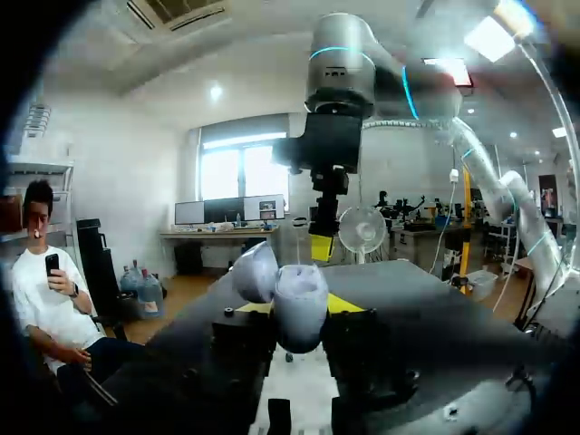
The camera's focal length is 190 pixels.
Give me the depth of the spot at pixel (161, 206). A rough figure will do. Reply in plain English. About 2.3 m.
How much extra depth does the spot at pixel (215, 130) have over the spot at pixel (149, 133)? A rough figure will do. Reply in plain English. I'd say 0.9 m.
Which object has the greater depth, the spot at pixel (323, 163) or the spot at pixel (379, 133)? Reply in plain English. Probably the spot at pixel (379, 133).
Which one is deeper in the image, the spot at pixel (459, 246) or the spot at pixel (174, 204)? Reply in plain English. The spot at pixel (174, 204) is farther.
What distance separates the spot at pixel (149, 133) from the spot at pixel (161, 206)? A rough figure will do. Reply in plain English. Around 1.1 m.
